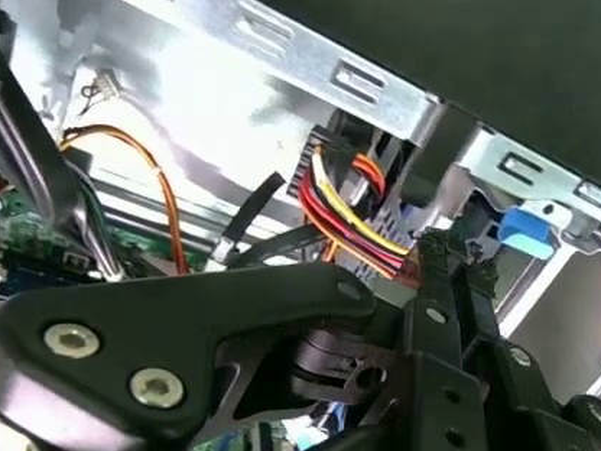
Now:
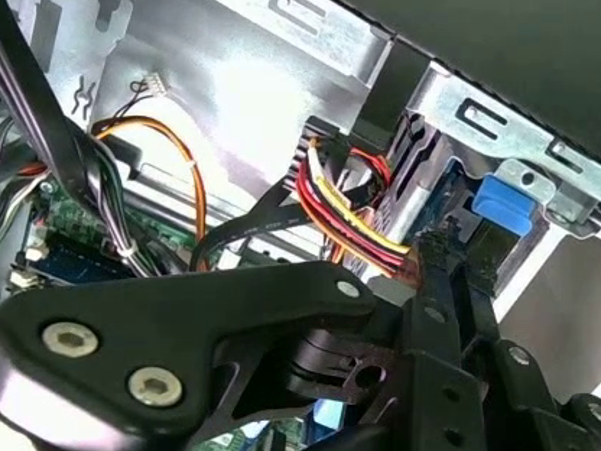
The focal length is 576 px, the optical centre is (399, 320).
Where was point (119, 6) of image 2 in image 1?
[82, 22]
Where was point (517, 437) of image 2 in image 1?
on the gripper
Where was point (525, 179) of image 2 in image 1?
[545, 210]
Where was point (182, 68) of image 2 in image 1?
[133, 67]
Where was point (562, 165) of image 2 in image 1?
[587, 203]
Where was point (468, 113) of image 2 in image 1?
[509, 164]
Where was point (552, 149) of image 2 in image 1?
[579, 190]
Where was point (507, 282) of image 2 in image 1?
[522, 294]
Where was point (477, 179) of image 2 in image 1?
[502, 212]
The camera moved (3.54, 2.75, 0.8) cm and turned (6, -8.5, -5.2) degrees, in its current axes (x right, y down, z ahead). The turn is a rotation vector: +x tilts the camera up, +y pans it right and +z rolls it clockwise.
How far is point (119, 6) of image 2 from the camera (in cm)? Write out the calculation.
In image 1: (82, 22)
Lens distortion: small
Without the rotation = (82, 22) rotated by (-6, 8.5, 5.2) degrees = (219, 90)
Shift in x = 219 - 119 = 100 px
Pixels from centre = 219 - 399 = -180 px
Depth = (focal length * move right - pixels from centre * move ahead) / shift = (576 * 3.54 - (-180) * 0.8) / 100 = (2039.04 - (-144)) / 100 = 2183.04 / 100 = 21.8 cm
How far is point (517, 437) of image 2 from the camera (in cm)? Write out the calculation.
In image 1: it moves with the camera, so can't triangulate
Depth ≈ 10.2 cm
